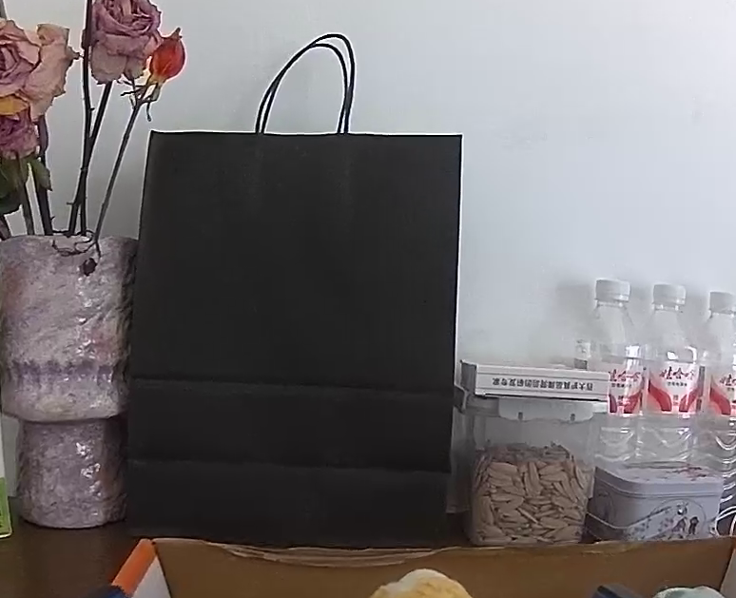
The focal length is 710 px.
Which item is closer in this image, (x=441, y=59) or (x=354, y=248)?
(x=354, y=248)

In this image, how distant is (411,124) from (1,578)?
0.520m

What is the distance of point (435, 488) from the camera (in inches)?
21.14

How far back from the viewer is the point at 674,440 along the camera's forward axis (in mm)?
618

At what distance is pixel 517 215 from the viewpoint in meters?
0.666

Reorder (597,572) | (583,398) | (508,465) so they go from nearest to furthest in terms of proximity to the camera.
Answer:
(597,572), (583,398), (508,465)

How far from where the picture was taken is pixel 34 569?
17.24 inches

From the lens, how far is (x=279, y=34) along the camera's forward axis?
0.655 metres

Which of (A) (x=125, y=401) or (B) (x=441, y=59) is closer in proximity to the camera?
(A) (x=125, y=401)

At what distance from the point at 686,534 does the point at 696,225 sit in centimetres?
31.8

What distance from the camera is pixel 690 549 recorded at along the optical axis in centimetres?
34.8

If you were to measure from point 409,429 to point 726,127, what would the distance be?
0.479 metres

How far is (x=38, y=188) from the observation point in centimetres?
51.4

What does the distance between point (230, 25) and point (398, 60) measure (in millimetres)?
166

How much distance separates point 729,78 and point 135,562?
2.404 feet

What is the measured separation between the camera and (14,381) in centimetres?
51.5

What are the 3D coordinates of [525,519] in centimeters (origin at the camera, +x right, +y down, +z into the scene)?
(12.7, 17.3, 53.8)

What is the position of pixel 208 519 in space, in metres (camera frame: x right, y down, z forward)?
(-0.127, 0.172, 0.532)

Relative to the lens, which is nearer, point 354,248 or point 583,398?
point 583,398

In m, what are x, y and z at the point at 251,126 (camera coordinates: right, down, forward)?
(-0.107, -0.163, 0.649)

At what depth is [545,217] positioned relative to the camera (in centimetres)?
66.7

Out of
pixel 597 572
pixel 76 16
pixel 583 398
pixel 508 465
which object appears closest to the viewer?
pixel 597 572

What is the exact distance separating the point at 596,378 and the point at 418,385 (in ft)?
0.443
